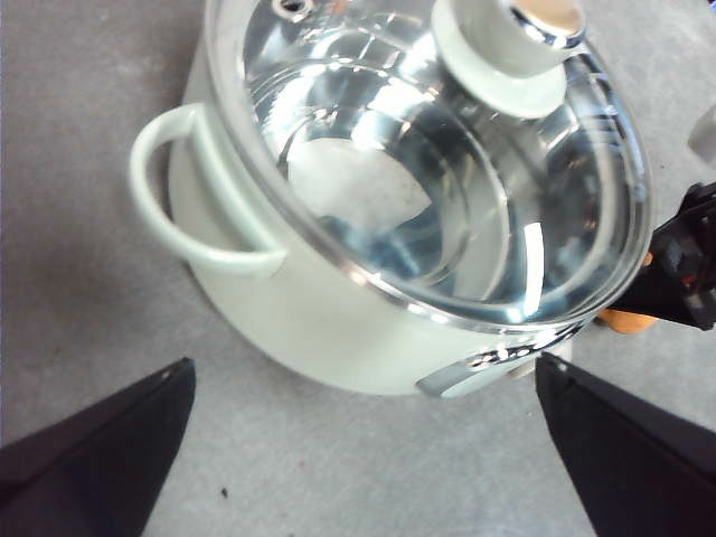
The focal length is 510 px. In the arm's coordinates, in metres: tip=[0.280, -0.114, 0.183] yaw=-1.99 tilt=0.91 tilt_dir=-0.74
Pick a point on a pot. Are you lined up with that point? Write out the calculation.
Pot: pixel (303, 314)
Where the gripper would land if lowered vertically: (246, 462)
Error right in the picture ≈ 0.003 m
Error up in the picture ≈ 0.048 m
Picture right, in the arm's axes = (cos(yaw), sin(yaw)) = (cos(-1.99), sin(-1.99)) = (-0.407, -0.913)
Picture up, in the arm's axes = (-sin(yaw), cos(yaw)) = (0.913, -0.407)
Move = error right × picture right + error up × picture up = 0.003 × (-0.407, -0.913) + 0.048 × (0.913, -0.407) = (0.043, -0.022) m
Goal = tip + move = (0.280, -0.114) + (0.043, -0.022) = (0.323, -0.136) m
Length of the move = √(0.043² + (-0.022)²) = 0.048 m
Lined up (within 0.02 m)? 0.048 ≥ 0.02, so no
